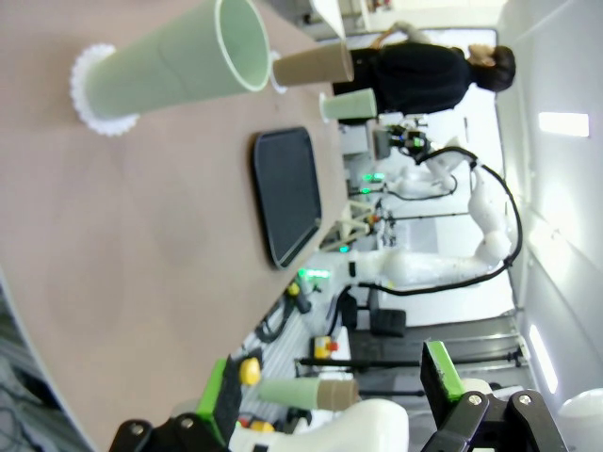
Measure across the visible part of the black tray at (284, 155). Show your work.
Physical size ≈ 25.8 cm
Opposite edges: (278, 131), (297, 253)
Size in the image = √((297 − 278)² + (253 − 131)²) = 123 px
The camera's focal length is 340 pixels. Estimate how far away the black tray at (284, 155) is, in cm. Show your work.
Distance from the camera = focal length × physical size ÷ size in the image = 340 × 25.8 ÷ 123 = 71.3 cm
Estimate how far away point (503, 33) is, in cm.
284.7
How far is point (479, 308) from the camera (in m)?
3.87
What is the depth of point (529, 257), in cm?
337.4
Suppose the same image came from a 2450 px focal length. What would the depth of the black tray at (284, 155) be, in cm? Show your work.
Distance from the camera = focal length × physical size ÷ size in the image = 2450 × 25.8 ÷ 123 = 513.9 cm
